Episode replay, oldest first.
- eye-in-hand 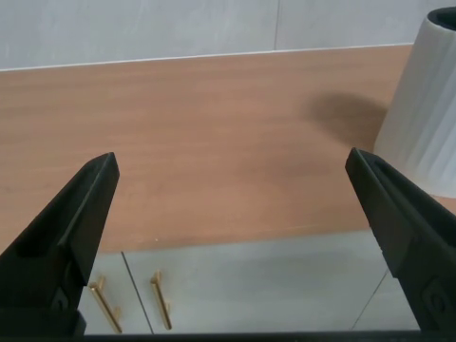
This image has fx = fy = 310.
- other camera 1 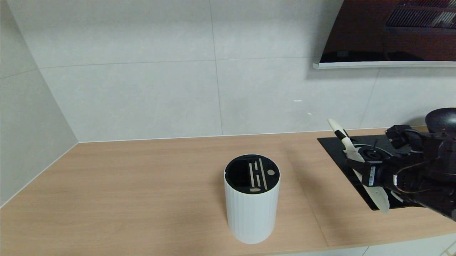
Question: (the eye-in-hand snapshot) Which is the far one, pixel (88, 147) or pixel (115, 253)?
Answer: My answer is pixel (88, 147).

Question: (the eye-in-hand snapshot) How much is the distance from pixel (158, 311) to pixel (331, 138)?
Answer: ~0.390 m

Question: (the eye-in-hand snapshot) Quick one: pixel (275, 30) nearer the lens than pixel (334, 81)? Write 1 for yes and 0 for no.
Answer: 0

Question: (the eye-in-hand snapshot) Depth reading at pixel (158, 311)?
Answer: Approximately 0.474 m.

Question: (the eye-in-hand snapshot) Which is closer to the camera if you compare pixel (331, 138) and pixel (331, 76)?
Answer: Pixel (331, 138) is in front.

